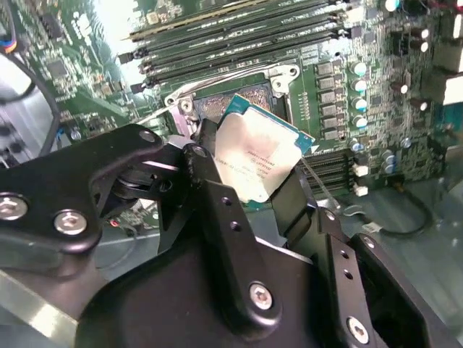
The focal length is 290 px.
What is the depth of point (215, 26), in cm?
19.4
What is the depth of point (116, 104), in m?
0.227
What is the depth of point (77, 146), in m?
0.081
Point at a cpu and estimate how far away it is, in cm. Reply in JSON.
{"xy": [258, 159], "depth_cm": 14.4}
